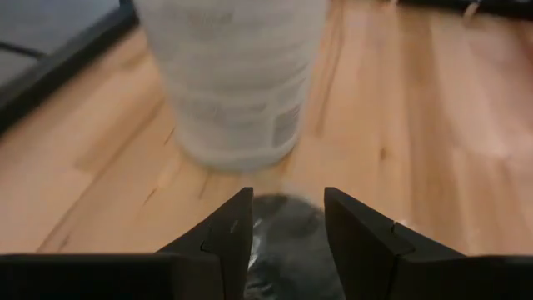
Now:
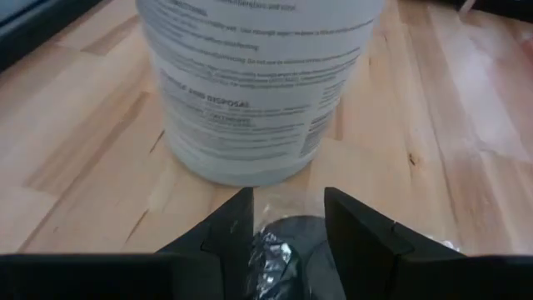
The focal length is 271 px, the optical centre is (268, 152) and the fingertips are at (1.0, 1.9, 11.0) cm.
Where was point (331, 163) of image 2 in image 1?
[310, 156]
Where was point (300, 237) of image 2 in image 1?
[278, 215]
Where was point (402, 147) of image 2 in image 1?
[375, 144]
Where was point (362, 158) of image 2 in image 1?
[337, 152]
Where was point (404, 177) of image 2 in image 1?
[373, 168]
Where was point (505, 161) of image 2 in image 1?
[477, 158]
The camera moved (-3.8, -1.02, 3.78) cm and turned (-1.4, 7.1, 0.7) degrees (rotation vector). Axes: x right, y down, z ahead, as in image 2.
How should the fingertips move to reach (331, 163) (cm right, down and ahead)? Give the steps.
Same point in image 1: (310, 156)
Lens distortion: small
Corrected for the turn = (310, 156) rotated by (1.4, -7.1, -0.7) degrees = (276, 149)
Shift in x = 276 - 331 = -55 px
Pixels from centre = 276 - 268 = 8 px
Depth = (focal length · move right - pixels from centre · move ahead) / shift = (271 · (-3.8) - 8 · 3.78) / (-55) = (-1029.8 - 30.24) / (-55) = -1060.04 / (-55) = 19.3 cm
Right of the camera = (x - centre x) · depth / focal length = (331 - 268) · 19.3 / 271 = 4.5 cm
Down from the camera = (y - centre y) · depth / focal length = (163 - 152) · 19.3 / 271 = 0.8 cm
Offset = (right, down, depth) - fingertips = (4.5, 0.8, 19.3) - (1.0, 1.9, 11.0) = (3.5, -1.1, 8.3) cm
Between the fingers? no
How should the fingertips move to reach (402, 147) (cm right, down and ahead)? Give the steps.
Same point in image 1: (375, 144)
Lens distortion: small
Corrected for the turn = (375, 144) rotated by (1.4, -7.1, -0.7) degrees = (338, 137)
Shift in x = 338 - 402 = -64 px
Pixels from centre = 338 - 268 = 70 px
Depth = (focal length · move right - pixels from centre · move ahead) / shift = (271 · (-3.8) - 70 · 3.78) / (-64) = (-1029.8 - 264.6) / (-64) = -1294.4 / (-64) = 20.2 cm
Right of the camera ≈ 10.1 cm
Down from the camera ≈ -0.3 cm
Offset = (right, down, depth) - fingertips = (10.1, -0.3, 20.2) - (1.0, 1.9, 11.0) = (9.1, -2.2, 9.2) cm
Between the fingers? no
